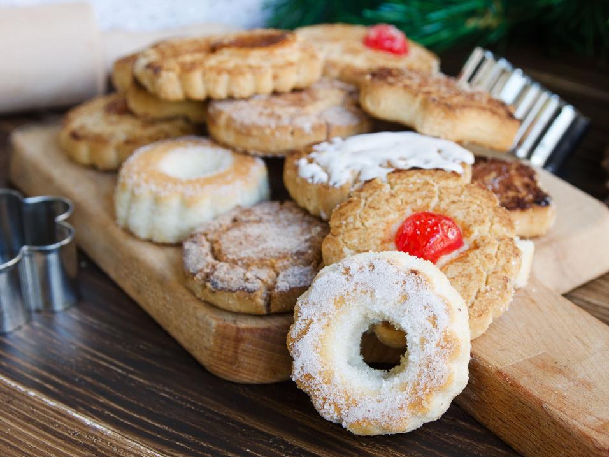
how far away is the powdered sugar cookie located at <366, 164> from the camera in this shot
Measure in cm.
47.1 cm
The cookie with red candied cherry located at <435, 237> is how far from the camera? Measure in cm.
43.2 cm
Can you tell how much farther the camera is from the fluted edge cookie located at <228, 65> than from the sugar-coated cookie located at <364, 308>? Measure in cm.
9.7 cm
Which has the larger depth value, the spot at pixel <262, 94> or the spot at pixel <608, 11>?
the spot at pixel <608, 11>
Estimate the camera's range to the metal cookie cutter located at <530, 108>. Measure in cm.
56.8 cm
For this image, determine the depth of the spot at pixel <23, 21>. Measure in cm.
61.1 cm
